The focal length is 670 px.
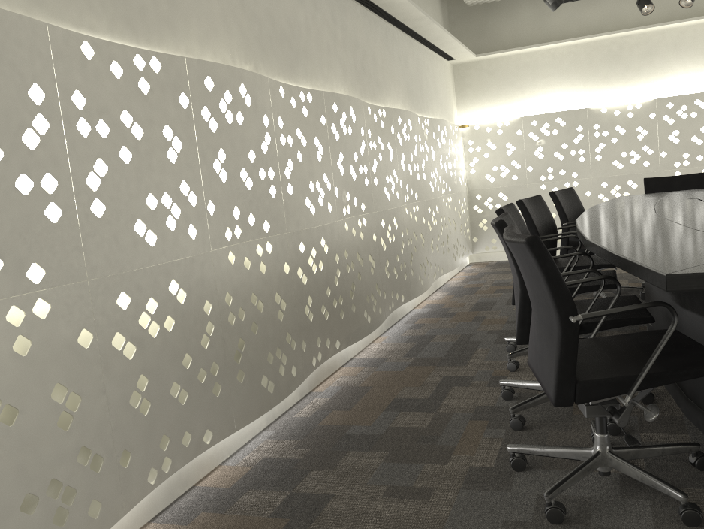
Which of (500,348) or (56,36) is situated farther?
(500,348)

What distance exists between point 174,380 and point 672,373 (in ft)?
4.64

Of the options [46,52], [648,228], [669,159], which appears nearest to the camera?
[46,52]

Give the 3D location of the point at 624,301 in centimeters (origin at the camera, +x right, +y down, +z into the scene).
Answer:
(102, 14, 247)

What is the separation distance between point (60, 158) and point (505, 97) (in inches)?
220

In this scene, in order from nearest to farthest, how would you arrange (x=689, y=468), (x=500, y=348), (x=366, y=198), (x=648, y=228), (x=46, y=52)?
(x=46, y=52)
(x=689, y=468)
(x=648, y=228)
(x=500, y=348)
(x=366, y=198)

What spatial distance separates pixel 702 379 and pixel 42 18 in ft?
7.29

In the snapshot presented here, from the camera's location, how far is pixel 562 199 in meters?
4.36

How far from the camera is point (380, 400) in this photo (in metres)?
2.87

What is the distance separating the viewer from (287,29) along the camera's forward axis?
10.3 ft

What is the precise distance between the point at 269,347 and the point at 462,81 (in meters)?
4.85

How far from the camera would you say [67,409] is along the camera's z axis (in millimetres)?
1657

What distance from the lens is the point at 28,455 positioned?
5.04 feet

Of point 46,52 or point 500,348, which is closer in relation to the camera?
point 46,52

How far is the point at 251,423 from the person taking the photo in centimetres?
259

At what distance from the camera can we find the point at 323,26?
3.54m

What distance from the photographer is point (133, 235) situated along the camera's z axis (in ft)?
6.26

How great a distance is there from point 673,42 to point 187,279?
18.3 feet

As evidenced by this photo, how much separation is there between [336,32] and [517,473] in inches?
104

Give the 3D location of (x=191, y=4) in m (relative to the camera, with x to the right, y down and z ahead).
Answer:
(-0.57, -0.93, 2.38)

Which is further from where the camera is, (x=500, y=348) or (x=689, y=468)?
(x=500, y=348)

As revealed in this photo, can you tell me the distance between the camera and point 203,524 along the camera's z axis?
1944 millimetres

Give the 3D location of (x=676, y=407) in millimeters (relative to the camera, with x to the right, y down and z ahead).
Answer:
(1184, 522, 2411)
